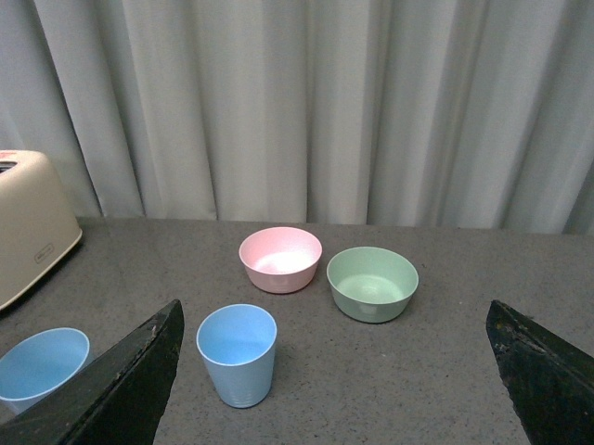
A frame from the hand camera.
- Depth reading at pixel (140, 109) (inches)? Round it.
- 24 inches
- What's the spatial distance between pixel (140, 109) and pixel (298, 386) (inches)? Round it.
- 20 inches
- Quick one: depth of pixel (574, 60) (inches)? Round it.
- 22 inches
- What's the spatial distance between pixel (405, 221) and pixel (574, 60) (inches)? Round it.
- 14 inches
- Need depth of pixel (208, 209) from the camera. Use inches. Round it.
- 28 inches
- What's the z-distance of pixel (405, 221) from the camera (inches)? Round it.
- 28 inches
- distance camera pixel (40, 339)
Use inches. Round it.
- 14 inches
- Guess how far pixel (298, 386) is from the lens. Use inches. Round it.
- 16 inches
